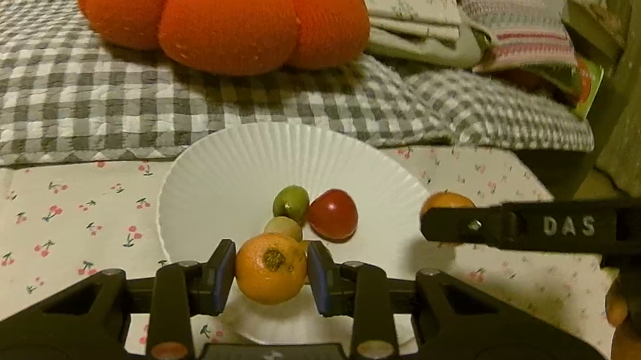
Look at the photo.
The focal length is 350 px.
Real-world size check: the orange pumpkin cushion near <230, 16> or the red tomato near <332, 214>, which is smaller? the red tomato
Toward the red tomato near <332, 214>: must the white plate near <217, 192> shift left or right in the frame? right
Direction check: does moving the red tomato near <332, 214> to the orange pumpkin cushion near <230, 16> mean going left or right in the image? left
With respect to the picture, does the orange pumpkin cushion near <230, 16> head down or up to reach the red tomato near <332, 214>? down
